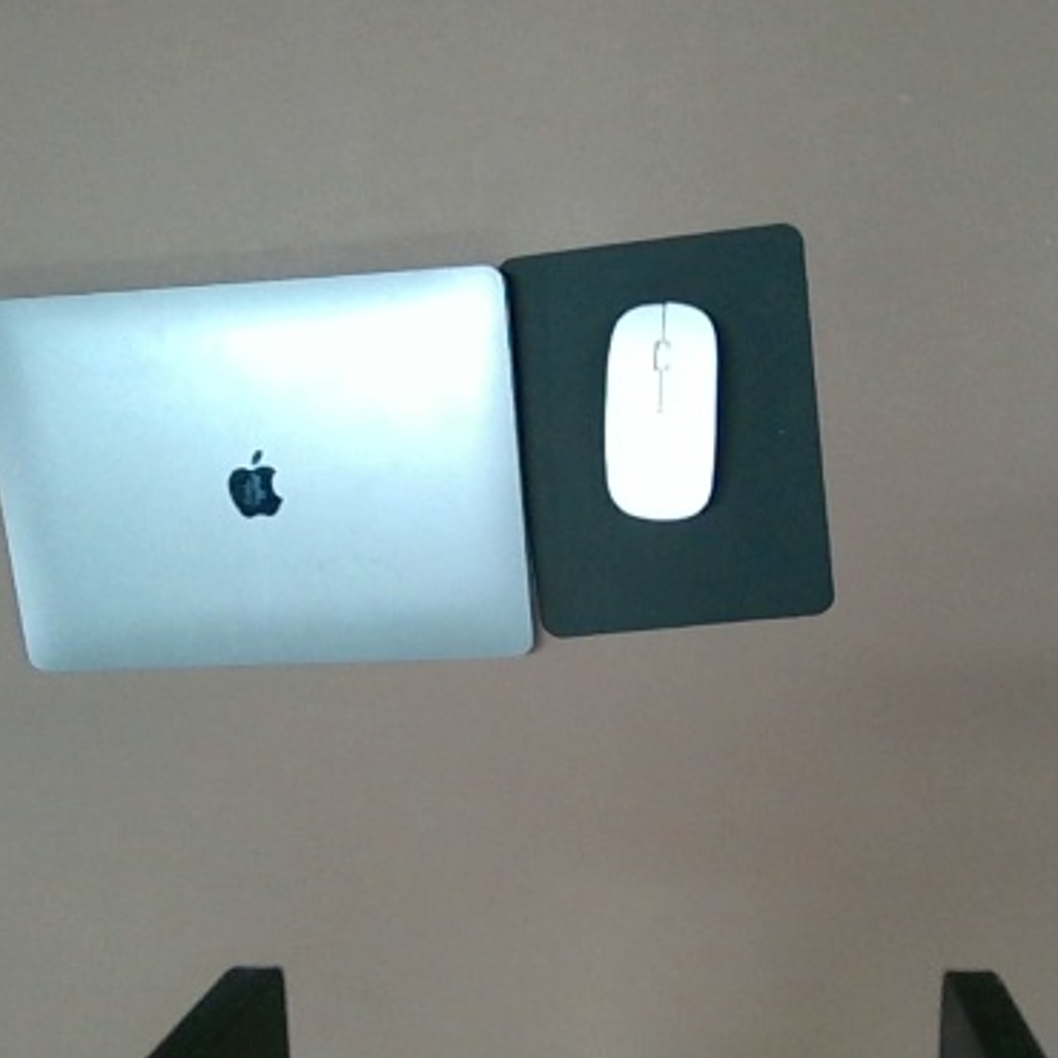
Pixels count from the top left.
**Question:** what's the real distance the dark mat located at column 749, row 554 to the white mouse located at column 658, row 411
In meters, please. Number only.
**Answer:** 0.093

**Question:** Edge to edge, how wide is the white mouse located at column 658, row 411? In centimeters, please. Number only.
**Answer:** 6.0

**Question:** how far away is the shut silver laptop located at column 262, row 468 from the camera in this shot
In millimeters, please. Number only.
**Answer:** 611

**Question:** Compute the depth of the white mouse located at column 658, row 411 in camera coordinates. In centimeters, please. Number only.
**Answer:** 58.1

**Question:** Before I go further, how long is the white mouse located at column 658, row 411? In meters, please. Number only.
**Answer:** 0.112

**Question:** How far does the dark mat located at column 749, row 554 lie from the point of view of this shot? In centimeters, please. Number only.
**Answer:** 61.1

